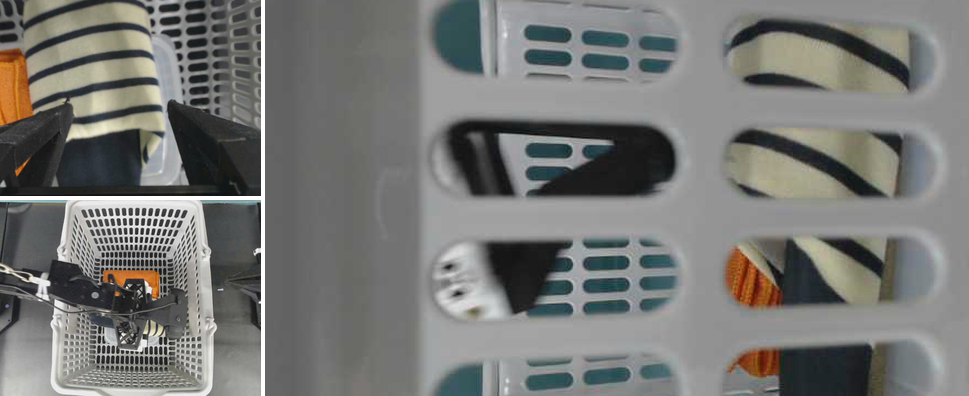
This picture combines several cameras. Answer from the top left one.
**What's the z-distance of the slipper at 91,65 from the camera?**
22.6 centimetres

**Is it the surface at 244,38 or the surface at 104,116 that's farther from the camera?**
the surface at 244,38

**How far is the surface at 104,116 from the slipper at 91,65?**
4.6 centimetres

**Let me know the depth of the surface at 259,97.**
25.4 centimetres

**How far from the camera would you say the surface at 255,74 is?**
25.5 centimetres

